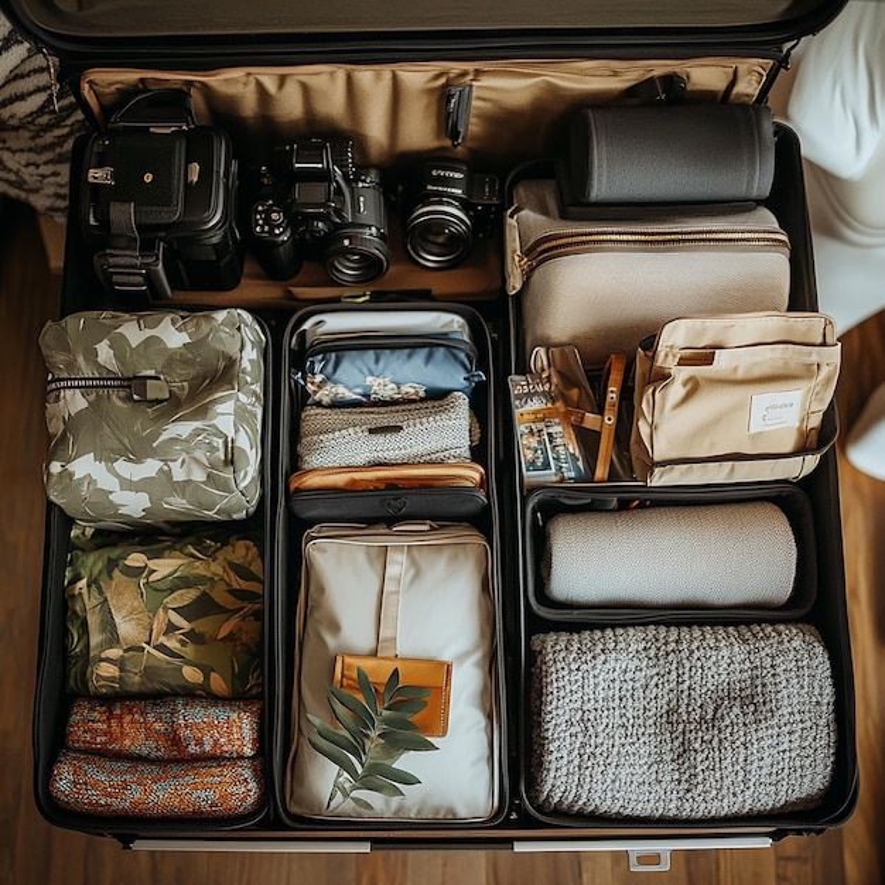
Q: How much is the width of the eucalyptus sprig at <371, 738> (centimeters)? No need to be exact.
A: roughly 11 cm
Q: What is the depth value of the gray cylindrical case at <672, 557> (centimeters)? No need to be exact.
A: roughly 122 cm
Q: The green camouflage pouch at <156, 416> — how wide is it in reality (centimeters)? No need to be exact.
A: roughly 19 cm
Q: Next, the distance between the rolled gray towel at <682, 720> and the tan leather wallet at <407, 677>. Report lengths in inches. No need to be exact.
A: roughly 10 in
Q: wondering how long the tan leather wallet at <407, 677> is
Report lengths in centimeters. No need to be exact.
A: roughly 11 cm
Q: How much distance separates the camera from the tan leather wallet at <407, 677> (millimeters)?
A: roughly 1190 mm
